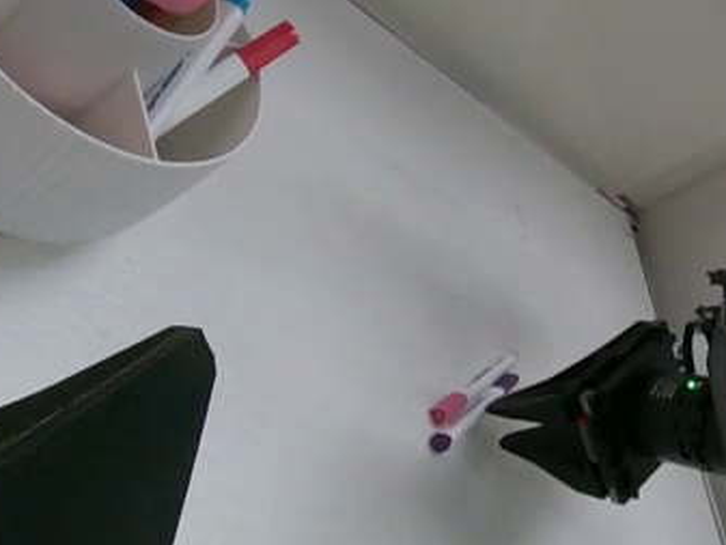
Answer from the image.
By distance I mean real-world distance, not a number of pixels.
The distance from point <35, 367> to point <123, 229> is 2.7 in.
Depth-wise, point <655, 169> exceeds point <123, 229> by 23.2 in.
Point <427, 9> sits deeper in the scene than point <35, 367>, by 15.5 in.
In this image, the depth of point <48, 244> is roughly 15.6 in.
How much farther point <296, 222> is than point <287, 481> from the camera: 3.7 in.
